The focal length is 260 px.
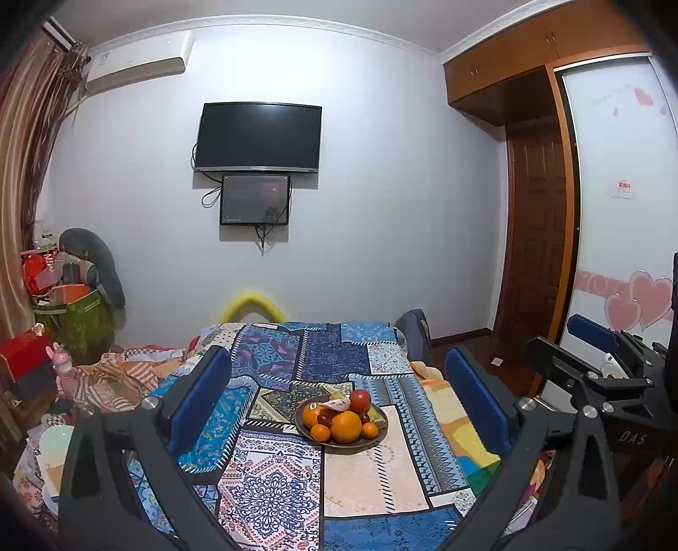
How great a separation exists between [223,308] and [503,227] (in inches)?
92.88

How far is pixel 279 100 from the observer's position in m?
1.331

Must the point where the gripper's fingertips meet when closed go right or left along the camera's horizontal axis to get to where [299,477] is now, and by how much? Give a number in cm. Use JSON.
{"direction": "left", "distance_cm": 6.7}

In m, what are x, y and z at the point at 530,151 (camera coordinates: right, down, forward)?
(1.623, -1.034, 1.592)

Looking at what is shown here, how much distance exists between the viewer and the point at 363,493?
0.996 ft

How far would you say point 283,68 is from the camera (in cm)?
128.2

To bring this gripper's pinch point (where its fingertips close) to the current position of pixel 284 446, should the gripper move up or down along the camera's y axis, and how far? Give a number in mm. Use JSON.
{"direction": "down", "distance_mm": 287}

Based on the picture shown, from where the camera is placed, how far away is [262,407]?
0.510 metres

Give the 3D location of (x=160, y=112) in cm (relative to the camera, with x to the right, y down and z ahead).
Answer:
(-112.8, -101.2, 110.7)

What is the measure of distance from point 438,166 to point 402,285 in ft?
3.067

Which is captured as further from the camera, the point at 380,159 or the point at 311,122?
the point at 380,159

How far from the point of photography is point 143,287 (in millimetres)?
1283

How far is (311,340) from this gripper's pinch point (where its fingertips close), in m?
0.733

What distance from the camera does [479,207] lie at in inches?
75.85

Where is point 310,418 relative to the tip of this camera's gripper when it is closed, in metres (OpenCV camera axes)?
(-0.055, 0.240, 0.308)

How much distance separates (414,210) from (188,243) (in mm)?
1491

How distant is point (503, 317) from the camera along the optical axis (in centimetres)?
204.3

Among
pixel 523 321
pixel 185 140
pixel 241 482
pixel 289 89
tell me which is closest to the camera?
pixel 241 482

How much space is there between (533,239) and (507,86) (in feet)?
4.027

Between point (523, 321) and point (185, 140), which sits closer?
point (185, 140)

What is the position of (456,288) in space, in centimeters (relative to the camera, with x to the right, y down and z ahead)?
(95.9, 12.2, 199.4)

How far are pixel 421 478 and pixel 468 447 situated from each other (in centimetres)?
12.9

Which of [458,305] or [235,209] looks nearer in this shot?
[235,209]

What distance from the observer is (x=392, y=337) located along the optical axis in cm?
84.8

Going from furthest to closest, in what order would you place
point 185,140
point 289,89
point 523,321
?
point 523,321, point 289,89, point 185,140

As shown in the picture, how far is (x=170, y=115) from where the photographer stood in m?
1.137

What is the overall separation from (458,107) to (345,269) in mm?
1639
